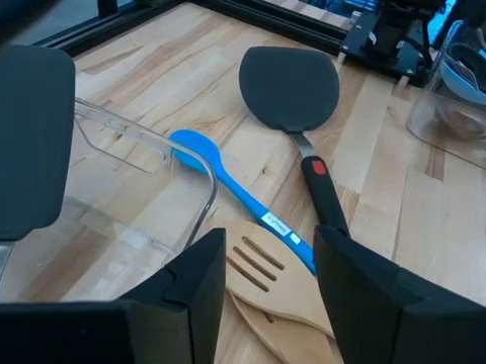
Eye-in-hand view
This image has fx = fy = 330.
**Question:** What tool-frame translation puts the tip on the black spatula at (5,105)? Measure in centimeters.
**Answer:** That's 15.9 cm left, 3.3 cm up and 11.0 cm forward.

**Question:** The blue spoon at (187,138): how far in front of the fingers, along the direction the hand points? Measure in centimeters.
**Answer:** Around 24.5 cm to go.

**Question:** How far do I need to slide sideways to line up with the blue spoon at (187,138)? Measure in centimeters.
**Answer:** 6.9 cm left or so.

